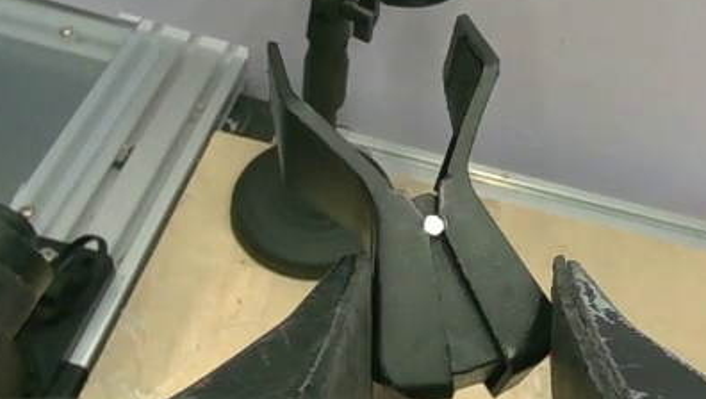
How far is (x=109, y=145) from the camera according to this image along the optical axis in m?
0.554

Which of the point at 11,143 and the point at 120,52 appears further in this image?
the point at 120,52

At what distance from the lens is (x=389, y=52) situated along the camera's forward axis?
56.3 cm

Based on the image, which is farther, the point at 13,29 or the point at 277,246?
the point at 13,29

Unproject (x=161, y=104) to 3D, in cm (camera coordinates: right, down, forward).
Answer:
(-13.4, -6.8, 57.9)

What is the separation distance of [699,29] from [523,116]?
0.145m

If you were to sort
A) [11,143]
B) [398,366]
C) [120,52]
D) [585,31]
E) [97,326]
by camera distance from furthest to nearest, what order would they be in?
[120,52] > [11,143] > [585,31] > [97,326] > [398,366]

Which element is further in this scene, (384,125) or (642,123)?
(384,125)

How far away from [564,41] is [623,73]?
49 millimetres

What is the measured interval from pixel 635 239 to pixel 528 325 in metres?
0.444

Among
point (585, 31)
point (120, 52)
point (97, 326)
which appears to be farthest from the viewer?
point (120, 52)

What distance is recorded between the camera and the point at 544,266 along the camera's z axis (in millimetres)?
521

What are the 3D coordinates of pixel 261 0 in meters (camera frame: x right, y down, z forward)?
(-0.064, -0.143, 0.570)

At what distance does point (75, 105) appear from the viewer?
22.52 inches

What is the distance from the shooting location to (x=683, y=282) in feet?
1.706

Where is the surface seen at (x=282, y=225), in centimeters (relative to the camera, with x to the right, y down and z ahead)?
(-4.3, 1.6, 51.0)

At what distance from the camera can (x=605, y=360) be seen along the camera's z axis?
9.3 cm

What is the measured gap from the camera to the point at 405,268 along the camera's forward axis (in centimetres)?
14.2

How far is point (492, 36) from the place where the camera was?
20.88 inches

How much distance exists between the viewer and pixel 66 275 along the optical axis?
0.479 m

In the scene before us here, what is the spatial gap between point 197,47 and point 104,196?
0.476ft

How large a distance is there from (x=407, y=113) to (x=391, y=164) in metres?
0.047

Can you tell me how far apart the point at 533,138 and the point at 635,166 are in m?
0.083
